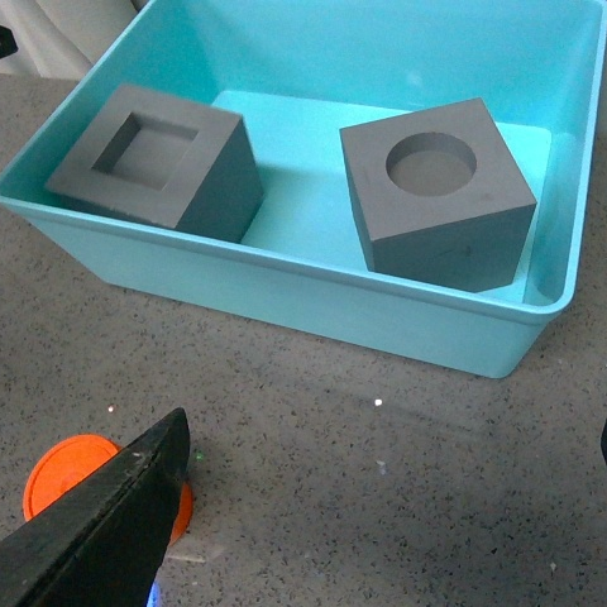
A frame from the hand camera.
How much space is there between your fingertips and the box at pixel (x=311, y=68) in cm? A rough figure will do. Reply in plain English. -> The gap between the jaw tips and the box at pixel (x=311, y=68) is about 39 centimetres.
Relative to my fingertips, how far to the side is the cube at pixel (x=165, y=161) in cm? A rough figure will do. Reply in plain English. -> The lateral shift required before the jaws line up with the cube at pixel (x=165, y=161) is 12 centimetres to the left.
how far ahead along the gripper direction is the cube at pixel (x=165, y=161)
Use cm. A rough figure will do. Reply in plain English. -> The fingertips would come level with the cube at pixel (x=165, y=161) after a forward move of 25 centimetres.
